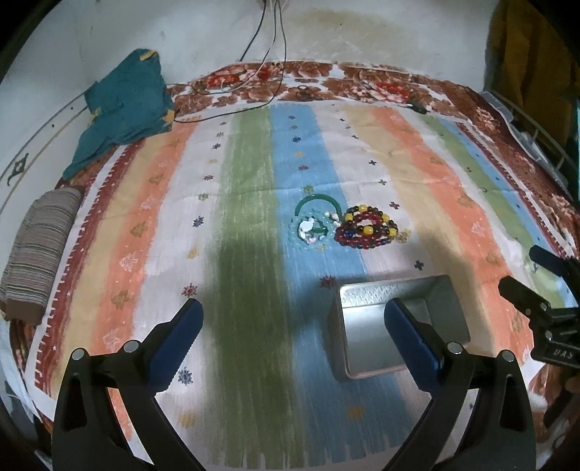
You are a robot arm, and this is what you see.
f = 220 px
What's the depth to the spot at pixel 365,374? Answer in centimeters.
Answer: 15.9
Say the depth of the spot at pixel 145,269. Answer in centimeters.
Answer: 28.9
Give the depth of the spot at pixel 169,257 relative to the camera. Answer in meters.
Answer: 0.302
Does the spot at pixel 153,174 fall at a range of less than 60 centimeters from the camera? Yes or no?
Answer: Yes
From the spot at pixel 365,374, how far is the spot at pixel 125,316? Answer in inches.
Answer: 12.4
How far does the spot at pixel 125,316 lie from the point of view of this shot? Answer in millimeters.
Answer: 240
